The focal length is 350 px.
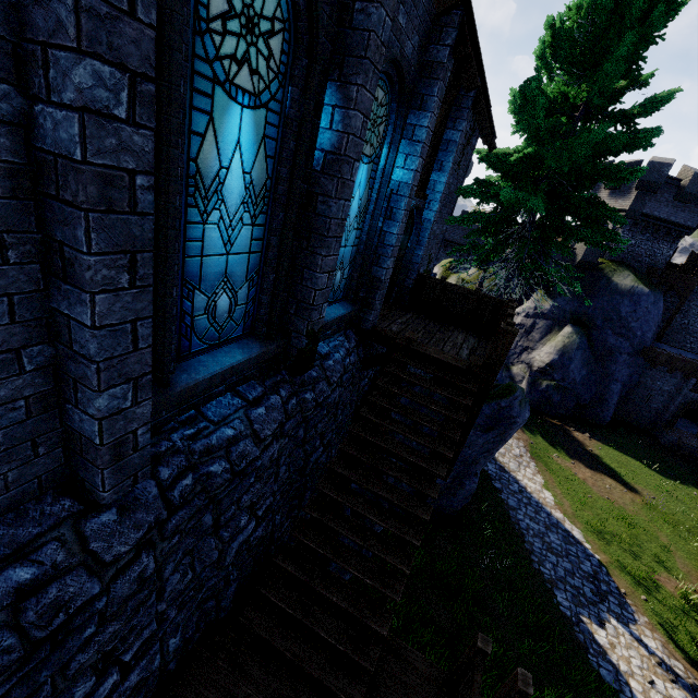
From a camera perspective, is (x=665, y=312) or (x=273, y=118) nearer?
(x=273, y=118)

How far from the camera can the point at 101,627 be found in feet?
10.0

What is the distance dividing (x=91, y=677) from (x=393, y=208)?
7.66m

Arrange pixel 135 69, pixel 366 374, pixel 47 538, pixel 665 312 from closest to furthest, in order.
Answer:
pixel 135 69
pixel 47 538
pixel 366 374
pixel 665 312

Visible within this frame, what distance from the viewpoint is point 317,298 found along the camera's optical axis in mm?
4984

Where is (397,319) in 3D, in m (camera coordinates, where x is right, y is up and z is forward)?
(1.32, 0.82, 9.51)

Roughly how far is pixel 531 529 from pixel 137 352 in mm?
16985

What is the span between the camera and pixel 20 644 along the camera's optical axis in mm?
2404

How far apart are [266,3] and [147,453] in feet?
13.4

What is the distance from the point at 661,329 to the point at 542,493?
19.7 metres

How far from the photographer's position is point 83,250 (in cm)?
204

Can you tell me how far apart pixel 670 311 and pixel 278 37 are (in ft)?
123

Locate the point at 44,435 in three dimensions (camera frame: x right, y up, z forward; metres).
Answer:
(-2.31, -0.66, 2.65)

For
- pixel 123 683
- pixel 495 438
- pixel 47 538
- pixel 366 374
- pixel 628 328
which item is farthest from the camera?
pixel 628 328

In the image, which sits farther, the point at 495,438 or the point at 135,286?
the point at 495,438

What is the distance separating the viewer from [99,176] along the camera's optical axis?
1.93 m

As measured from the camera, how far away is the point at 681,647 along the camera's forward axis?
38.0 feet

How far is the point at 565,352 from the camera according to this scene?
24.7 meters

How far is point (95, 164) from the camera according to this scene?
1894mm

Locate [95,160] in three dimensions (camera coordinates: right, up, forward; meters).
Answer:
(-1.37, 1.02, 1.89)

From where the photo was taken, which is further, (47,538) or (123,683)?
(123,683)

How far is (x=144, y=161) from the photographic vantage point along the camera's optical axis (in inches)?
83.4

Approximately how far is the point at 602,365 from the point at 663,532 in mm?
11785
